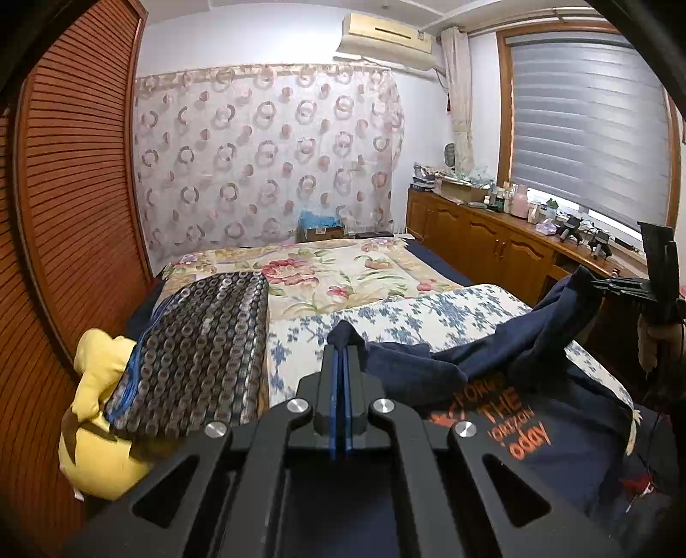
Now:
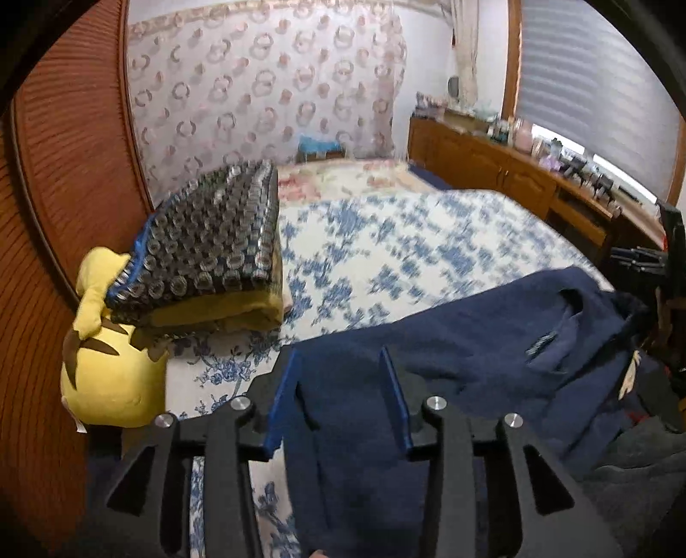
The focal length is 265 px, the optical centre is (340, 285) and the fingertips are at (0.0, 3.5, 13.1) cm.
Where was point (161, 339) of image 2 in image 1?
[157, 457]
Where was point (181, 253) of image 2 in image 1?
[172, 387]
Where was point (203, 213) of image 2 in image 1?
[192, 343]
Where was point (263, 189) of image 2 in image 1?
[251, 319]
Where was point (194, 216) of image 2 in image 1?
[183, 344]
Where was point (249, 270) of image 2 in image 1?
[236, 426]
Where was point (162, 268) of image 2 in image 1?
[155, 397]
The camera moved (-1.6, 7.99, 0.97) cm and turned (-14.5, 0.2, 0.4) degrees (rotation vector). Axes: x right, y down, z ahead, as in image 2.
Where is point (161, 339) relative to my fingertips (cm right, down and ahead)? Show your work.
Match in image 1: (157, 457)
Lens distortion: too large to triangulate
Depth by eye ≈ 21.0 cm
Right of the camera ≈ -17.4 cm
Down from the camera ≈ 5.2 cm
From the fingertips = (right, down, depth) − fingertips = (-17.4, 5.2, 21.0) − (0.0, 3.5, 13.1) = (-17.4, 1.7, 7.9) cm
Between the fingers? no
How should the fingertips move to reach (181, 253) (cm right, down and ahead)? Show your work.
Match in image 1: (172, 387)
Lens distortion: too large to triangulate
Depth by eye ≈ 23.1 cm
Right of the camera ≈ -16.1 cm
Down from the camera ≈ -3.2 cm
From the fingertips = (right, down, depth) − fingertips = (-16.1, -3.2, 23.1) − (0.0, 3.5, 13.1) = (-16.1, -6.7, 10.0) cm
Between the fingers? no
